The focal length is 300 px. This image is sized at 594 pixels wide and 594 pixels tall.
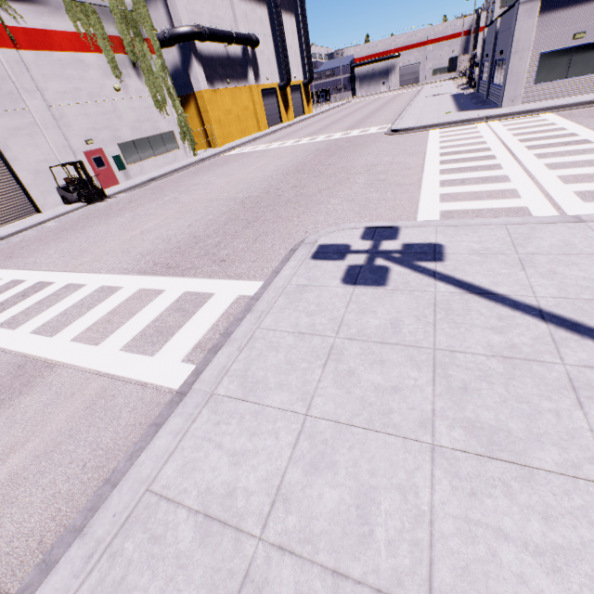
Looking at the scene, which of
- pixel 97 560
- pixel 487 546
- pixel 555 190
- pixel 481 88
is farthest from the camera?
pixel 481 88

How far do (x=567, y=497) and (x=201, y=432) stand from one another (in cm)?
328

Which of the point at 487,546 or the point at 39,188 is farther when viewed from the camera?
the point at 39,188

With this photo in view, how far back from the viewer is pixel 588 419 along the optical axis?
2.66m

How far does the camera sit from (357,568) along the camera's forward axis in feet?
7.00

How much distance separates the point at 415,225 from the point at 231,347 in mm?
4868

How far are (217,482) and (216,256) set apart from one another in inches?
236

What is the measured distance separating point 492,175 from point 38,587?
12.4 m

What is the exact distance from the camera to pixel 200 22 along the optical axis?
91.7 feet

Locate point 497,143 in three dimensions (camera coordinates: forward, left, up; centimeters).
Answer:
(1246, -843, 644)

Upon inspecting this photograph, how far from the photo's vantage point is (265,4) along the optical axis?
38.0m

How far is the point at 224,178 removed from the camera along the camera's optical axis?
17125 millimetres

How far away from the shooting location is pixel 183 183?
18.3 metres

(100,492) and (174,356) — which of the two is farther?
(174,356)

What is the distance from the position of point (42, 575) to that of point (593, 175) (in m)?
12.7

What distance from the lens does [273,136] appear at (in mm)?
32438

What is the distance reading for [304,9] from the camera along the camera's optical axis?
44281 mm

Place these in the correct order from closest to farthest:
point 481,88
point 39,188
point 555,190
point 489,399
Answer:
1. point 489,399
2. point 555,190
3. point 39,188
4. point 481,88

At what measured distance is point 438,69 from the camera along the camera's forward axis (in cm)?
7512

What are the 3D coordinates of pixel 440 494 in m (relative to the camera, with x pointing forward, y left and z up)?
(2.41, -1.17, -1.60)

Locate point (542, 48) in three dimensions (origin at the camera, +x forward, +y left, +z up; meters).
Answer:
(16.47, -13.61, 13.77)

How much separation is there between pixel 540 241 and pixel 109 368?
7648mm

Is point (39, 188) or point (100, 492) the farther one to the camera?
point (39, 188)
